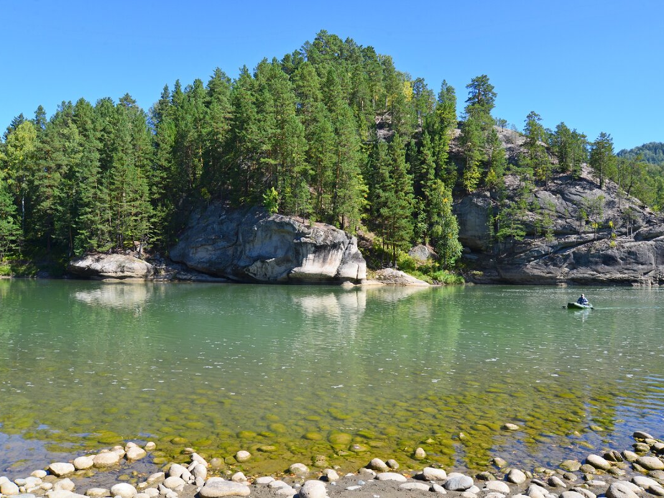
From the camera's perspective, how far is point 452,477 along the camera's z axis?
9.39m

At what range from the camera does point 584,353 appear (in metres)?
23.2

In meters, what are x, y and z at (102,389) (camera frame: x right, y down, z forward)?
(-7.60, 4.66, 16.04)

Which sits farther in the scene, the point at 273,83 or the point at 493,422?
the point at 273,83

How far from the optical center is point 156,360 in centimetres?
2070

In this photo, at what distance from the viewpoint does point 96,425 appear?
12643mm

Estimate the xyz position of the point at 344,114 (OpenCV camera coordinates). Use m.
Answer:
(1.99, -22.10, 78.86)

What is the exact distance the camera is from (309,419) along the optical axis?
13358 millimetres

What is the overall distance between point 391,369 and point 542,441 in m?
8.14

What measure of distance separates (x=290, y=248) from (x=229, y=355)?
154ft

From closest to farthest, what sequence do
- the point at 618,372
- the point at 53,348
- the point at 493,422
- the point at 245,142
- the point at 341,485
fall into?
1. the point at 341,485
2. the point at 493,422
3. the point at 618,372
4. the point at 53,348
5. the point at 245,142

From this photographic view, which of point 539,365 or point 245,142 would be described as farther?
point 245,142

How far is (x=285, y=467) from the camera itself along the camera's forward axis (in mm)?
10306

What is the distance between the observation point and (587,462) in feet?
34.2

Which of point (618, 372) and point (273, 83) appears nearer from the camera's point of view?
point (618, 372)

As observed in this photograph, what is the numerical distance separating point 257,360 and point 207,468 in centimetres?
1087

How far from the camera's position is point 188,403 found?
48.2 feet

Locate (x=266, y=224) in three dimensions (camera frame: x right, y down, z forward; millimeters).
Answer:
(-9415, -3583, 69263)

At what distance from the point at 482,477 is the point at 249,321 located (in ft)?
83.2

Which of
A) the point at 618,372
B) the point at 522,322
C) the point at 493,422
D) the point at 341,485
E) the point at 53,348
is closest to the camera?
the point at 341,485

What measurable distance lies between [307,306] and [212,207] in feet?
136

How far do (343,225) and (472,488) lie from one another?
65.8 meters

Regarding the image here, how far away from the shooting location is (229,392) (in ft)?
52.4
